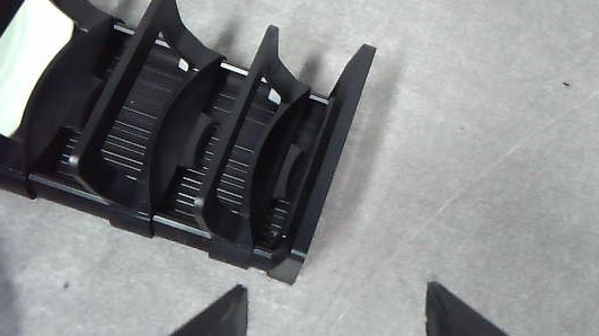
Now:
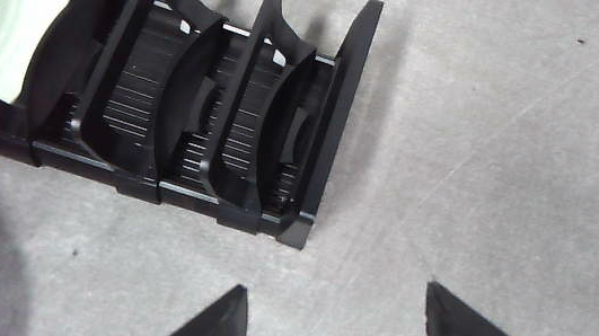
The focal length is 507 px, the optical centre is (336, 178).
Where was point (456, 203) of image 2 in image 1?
[445, 240]
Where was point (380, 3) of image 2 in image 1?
[373, 49]
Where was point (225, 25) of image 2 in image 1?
[222, 63]
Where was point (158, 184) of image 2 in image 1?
[152, 218]
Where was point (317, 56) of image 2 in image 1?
[311, 95]
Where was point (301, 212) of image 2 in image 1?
[293, 249]
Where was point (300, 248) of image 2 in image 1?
[291, 283]
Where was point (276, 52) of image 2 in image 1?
[272, 90]
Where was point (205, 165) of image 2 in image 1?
[200, 199]
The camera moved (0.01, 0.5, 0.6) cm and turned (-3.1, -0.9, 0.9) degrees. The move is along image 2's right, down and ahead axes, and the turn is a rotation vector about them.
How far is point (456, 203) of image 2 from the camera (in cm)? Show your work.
Match in image 1: (445, 240)
Lens distortion: small
With the camera's turn undone = (445, 240) rotated by (3.1, 0.9, -0.9) degrees = (454, 211)
Shift in y = 211 - 203 = 8 px, too small to triangulate
Depth by eye ≈ 31.0 cm
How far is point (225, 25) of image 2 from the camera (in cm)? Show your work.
Match in image 1: (222, 63)
Lens distortion: small
With the camera's turn undone = (222, 63) rotated by (3.1, 0.9, -0.9) degrees = (227, 36)
Shift in y = 36 - 25 = 11 px
Pixels from centre = 36 - 178 = -142 px
Depth = (focal length · move down - pixels from centre · move ahead) / shift = (507 · 0.5 - (-142) · 0.6) / 11 = (253.5 - (-85.2)) / 11 = 338.7 / 11 = 30.8 cm
